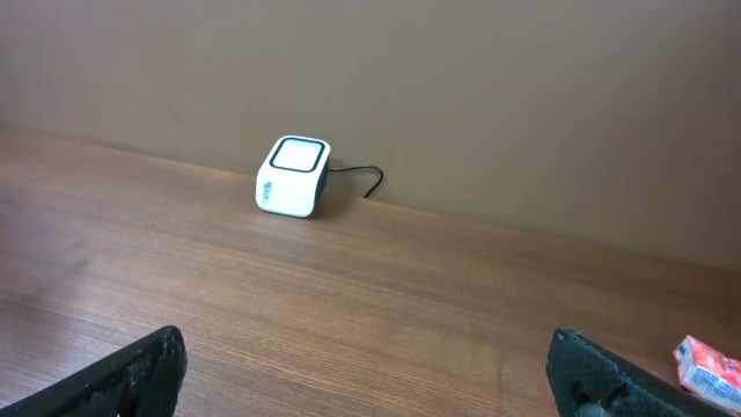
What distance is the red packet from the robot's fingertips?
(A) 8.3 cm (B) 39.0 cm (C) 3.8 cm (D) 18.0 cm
(B)
